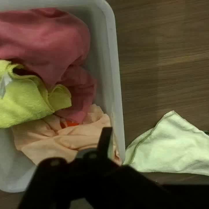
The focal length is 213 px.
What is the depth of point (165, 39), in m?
0.464
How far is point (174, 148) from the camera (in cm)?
61.3
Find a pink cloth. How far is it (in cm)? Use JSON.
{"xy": [36, 40], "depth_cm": 30.3}
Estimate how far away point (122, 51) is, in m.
0.454
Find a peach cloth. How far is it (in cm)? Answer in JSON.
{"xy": [65, 139], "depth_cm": 42.4}
